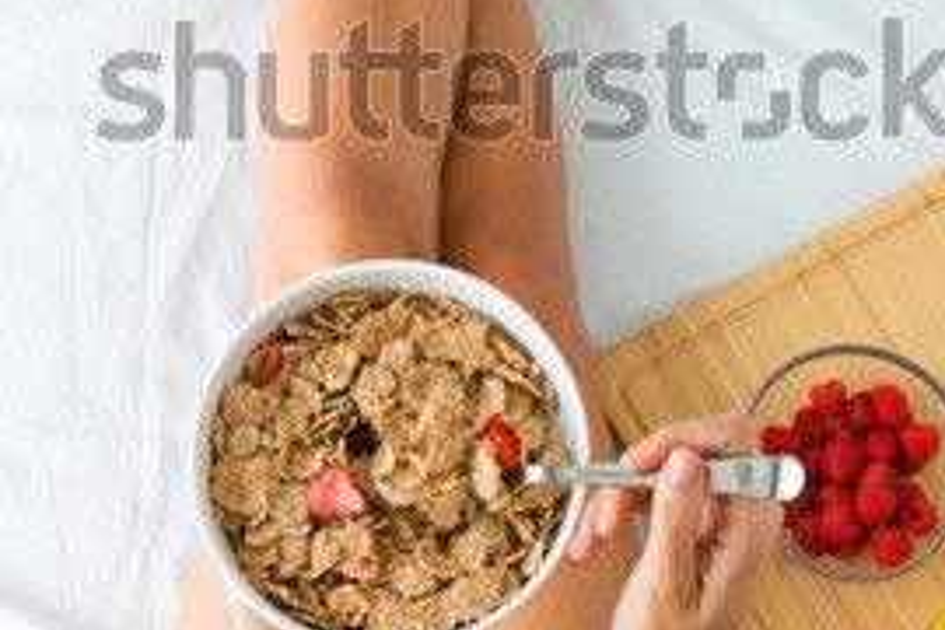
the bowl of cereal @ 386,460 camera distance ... 1.21 metres
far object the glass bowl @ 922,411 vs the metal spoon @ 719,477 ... the glass bowl
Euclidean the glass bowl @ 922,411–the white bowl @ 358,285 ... 0.41 metres
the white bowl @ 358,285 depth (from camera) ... 1.24 metres
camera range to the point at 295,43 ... 1.50 metres
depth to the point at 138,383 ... 1.56 metres
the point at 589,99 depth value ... 1.64 metres
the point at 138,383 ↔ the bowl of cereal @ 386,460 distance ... 0.38 metres
